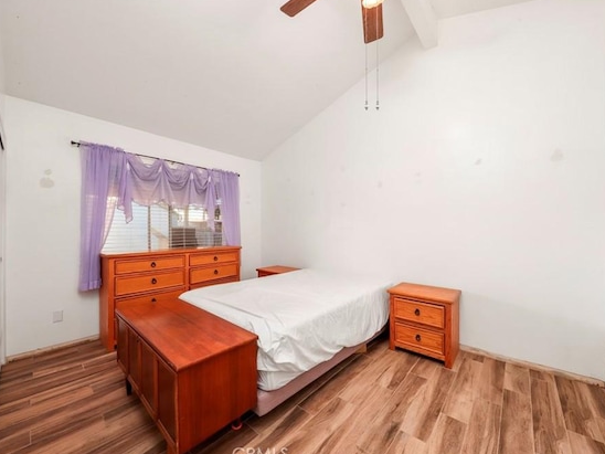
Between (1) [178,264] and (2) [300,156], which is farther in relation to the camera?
(2) [300,156]

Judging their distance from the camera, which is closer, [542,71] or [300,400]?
[300,400]

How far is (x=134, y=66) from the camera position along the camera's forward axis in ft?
7.84

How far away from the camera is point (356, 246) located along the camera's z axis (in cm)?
329

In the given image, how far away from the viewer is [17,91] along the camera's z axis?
2.33 meters

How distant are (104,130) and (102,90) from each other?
48cm

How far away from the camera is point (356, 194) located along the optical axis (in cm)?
329

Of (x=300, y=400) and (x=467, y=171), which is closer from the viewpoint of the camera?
(x=300, y=400)

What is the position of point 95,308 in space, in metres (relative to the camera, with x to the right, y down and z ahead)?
(-2.15, 0.85, 2.82)

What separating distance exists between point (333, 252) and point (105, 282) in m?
2.49

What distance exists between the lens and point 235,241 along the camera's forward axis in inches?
159

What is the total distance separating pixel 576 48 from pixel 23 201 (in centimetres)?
472

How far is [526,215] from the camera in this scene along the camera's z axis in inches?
88.3

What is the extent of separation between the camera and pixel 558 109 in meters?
2.13

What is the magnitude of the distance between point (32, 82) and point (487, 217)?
407cm

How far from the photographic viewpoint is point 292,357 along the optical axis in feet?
5.32

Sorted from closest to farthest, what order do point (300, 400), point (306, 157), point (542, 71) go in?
point (300, 400) < point (542, 71) < point (306, 157)

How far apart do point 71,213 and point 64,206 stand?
0.29 feet

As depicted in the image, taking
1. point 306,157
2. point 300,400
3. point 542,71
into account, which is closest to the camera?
point 300,400

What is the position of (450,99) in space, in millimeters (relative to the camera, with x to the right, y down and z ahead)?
(1428, -1219, 2612)

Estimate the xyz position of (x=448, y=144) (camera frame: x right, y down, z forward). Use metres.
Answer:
(1.41, -0.80, 2.61)

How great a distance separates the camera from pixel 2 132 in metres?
2.15

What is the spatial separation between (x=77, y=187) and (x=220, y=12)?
6.94 ft
